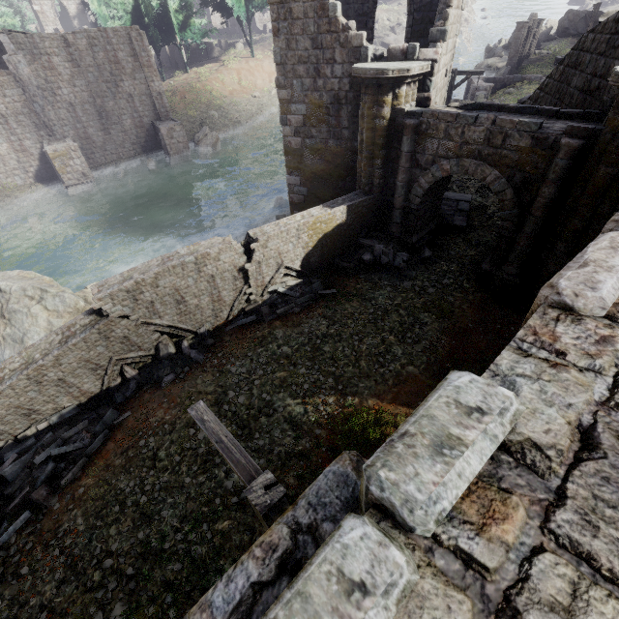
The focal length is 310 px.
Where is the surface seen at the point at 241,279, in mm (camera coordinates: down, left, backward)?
(-1067, 2389, -10844)

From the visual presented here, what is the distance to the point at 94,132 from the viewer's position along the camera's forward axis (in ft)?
94.5

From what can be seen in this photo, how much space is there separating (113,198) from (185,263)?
78.3 ft

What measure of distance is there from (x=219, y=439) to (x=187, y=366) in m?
7.23

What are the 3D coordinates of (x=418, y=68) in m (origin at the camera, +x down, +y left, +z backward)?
(-7.50, -3.38, -9.62)

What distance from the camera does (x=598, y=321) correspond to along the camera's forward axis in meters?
1.52

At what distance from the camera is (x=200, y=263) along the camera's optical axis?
971cm

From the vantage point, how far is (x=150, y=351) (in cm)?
1017

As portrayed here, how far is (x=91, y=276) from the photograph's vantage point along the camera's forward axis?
796 inches

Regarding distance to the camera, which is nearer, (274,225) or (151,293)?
(151,293)

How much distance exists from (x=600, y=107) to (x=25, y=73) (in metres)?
36.6

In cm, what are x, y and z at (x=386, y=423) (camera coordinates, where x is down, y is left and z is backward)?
(292, -198, -796)

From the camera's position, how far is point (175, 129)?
29438 millimetres

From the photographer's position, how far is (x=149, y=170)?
98.7ft

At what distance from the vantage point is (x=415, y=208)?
11484 mm

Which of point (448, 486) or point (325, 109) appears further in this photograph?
point (325, 109)

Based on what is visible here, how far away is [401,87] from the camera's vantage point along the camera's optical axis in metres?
9.94

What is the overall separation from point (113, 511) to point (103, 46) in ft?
117

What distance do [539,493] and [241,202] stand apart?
2663cm

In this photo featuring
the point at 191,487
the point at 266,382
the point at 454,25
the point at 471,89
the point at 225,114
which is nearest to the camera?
the point at 191,487

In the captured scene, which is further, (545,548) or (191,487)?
(191,487)

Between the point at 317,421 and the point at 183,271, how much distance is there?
5.97 meters

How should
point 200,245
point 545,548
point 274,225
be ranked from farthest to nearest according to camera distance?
1. point 274,225
2. point 200,245
3. point 545,548
